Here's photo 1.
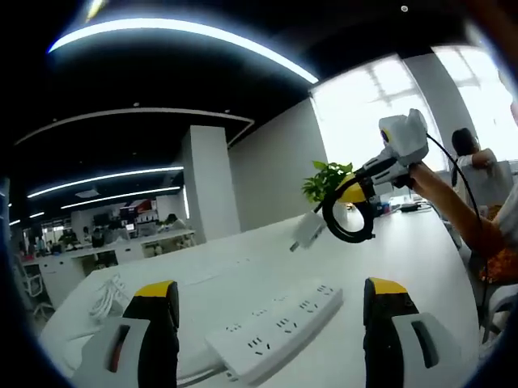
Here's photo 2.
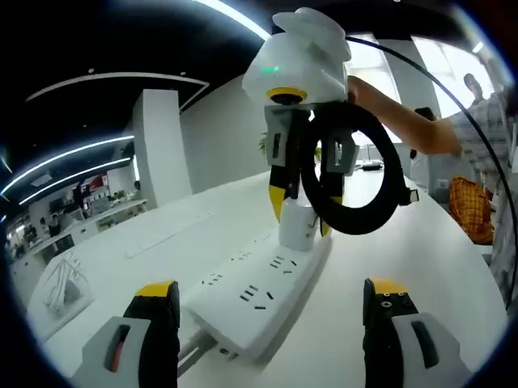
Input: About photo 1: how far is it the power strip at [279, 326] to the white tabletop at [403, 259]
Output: Around 0.30 m
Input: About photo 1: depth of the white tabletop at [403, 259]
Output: Around 0.27 m
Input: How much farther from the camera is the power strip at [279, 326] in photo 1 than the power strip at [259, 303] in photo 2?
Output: 0.05 m
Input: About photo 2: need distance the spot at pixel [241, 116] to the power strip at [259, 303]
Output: Around 2.92 m
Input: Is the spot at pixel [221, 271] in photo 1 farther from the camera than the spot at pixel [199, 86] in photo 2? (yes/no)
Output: No
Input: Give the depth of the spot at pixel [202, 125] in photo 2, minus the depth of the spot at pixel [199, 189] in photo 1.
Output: 0.46 m
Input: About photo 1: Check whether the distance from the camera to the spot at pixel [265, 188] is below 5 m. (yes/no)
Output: Yes
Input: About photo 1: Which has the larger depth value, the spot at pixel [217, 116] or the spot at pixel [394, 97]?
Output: The spot at pixel [217, 116]
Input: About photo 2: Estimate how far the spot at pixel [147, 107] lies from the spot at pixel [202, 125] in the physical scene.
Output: Around 1.30 m
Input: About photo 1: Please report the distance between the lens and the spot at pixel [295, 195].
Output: Around 2.82 m
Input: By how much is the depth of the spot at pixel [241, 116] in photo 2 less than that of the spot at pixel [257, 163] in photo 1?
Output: 0.86 m
